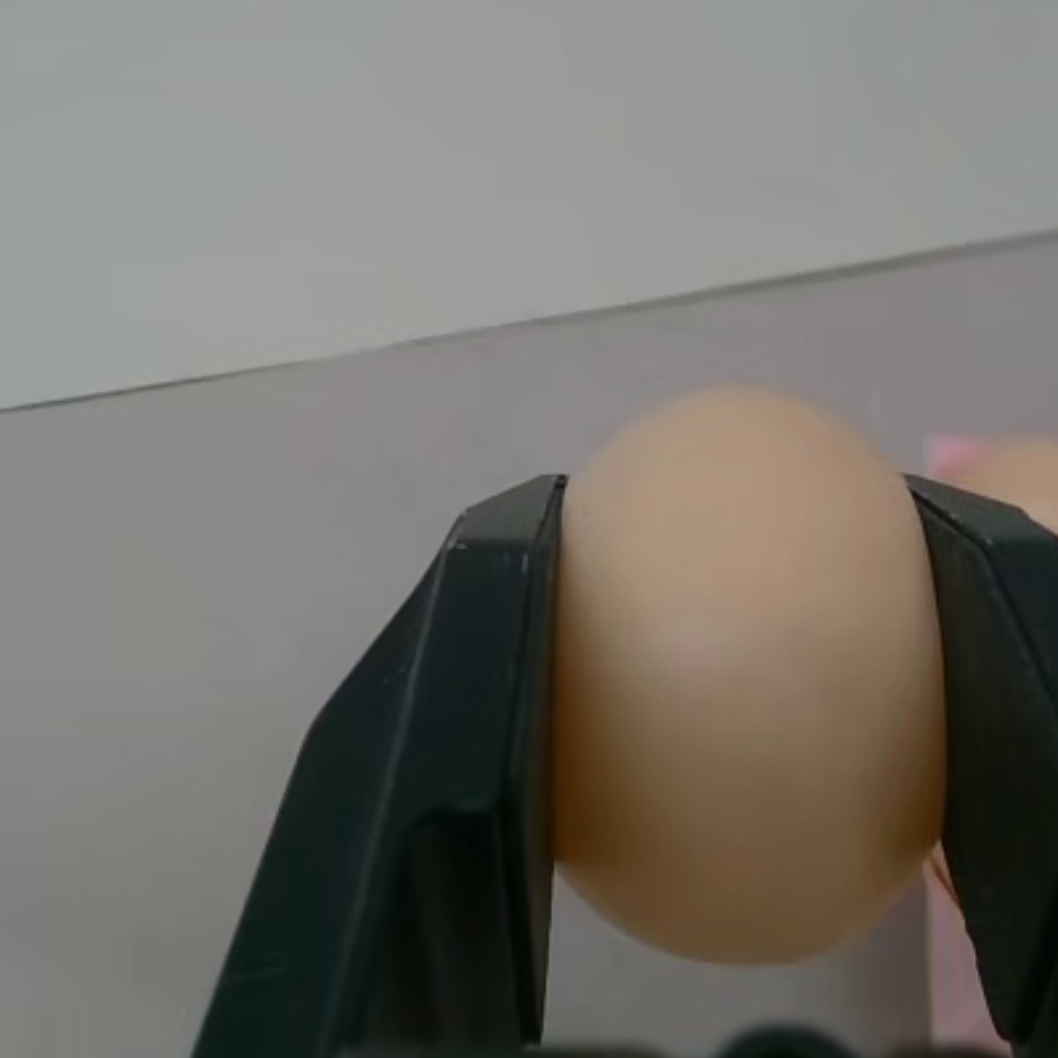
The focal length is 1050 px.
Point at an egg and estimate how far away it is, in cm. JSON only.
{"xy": [746, 613], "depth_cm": 7.6}
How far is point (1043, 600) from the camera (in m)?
0.071
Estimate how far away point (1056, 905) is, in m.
0.065
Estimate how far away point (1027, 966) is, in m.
0.067
